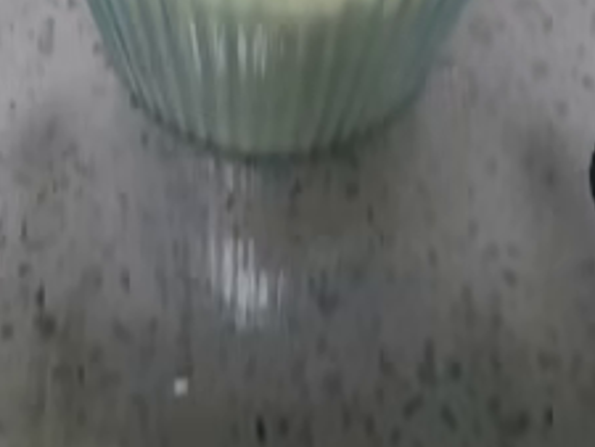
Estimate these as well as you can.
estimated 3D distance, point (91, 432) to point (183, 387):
2 cm
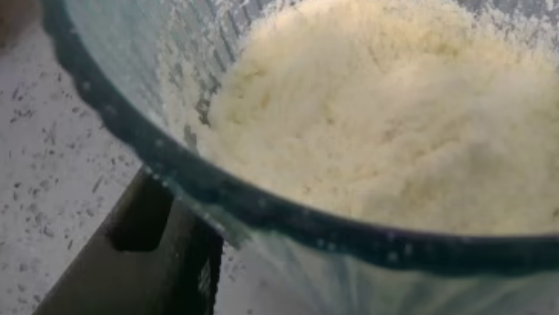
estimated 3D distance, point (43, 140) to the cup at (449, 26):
17 cm
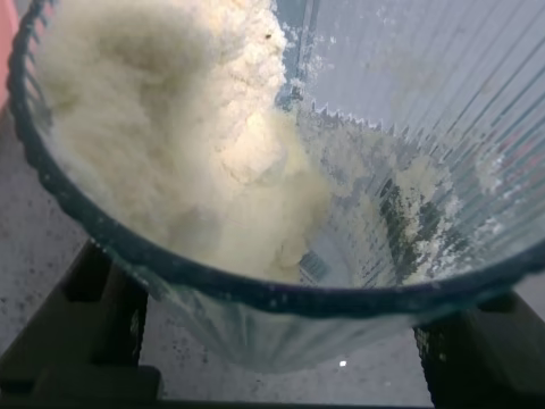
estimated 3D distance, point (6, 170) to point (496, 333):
21 cm
